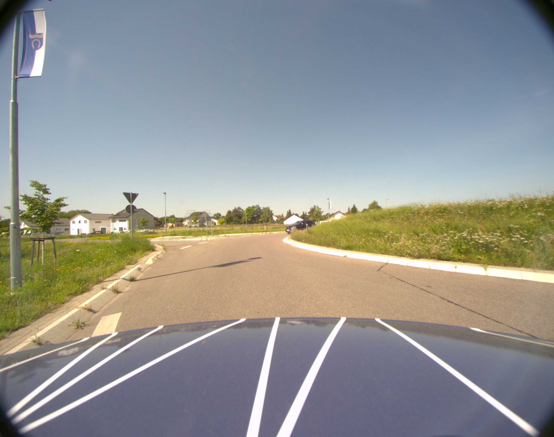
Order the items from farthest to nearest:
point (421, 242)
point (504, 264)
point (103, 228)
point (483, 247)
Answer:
1. point (103, 228)
2. point (421, 242)
3. point (483, 247)
4. point (504, 264)

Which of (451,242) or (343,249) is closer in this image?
(451,242)

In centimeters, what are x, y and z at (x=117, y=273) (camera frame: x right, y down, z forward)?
(-492, 162, 597)

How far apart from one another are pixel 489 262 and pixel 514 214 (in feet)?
15.6

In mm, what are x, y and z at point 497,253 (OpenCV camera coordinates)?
(5631, 838, 4983)

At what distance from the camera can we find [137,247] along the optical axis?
32.5 ft

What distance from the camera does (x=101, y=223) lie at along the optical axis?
240 feet

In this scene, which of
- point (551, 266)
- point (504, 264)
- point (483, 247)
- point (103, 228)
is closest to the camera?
point (551, 266)

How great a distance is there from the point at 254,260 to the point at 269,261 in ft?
2.08

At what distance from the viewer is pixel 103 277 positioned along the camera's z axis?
5.53 metres

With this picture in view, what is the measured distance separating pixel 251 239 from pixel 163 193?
63.7 ft

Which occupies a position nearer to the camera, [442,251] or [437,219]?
[442,251]

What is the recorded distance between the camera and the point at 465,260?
17.4 ft

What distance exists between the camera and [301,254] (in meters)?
9.01

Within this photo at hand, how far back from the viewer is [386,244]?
7219mm

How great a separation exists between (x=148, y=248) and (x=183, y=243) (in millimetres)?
6976

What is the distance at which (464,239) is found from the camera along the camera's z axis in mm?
5882

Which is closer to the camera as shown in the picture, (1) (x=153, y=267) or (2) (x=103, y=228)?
(1) (x=153, y=267)

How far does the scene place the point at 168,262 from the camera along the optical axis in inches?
329

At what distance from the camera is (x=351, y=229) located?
32.7 feet

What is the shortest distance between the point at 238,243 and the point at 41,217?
1024cm

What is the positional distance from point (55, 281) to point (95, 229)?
90070 mm

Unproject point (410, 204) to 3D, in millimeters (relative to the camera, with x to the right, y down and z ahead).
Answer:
(7972, -979, 11757)
